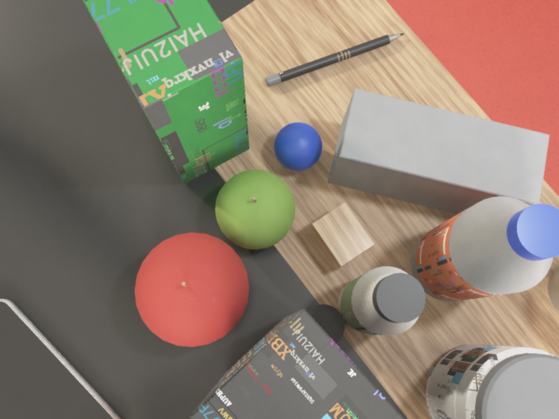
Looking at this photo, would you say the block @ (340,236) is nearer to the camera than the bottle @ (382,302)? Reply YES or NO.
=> NO
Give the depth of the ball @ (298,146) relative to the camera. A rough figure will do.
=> 433 millimetres
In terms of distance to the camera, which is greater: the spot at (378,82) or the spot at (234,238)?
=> The spot at (378,82)
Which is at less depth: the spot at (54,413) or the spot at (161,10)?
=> The spot at (161,10)
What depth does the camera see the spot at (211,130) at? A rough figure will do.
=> 387 millimetres
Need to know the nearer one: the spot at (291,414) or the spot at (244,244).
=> The spot at (291,414)
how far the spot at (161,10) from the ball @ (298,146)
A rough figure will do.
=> 157 millimetres
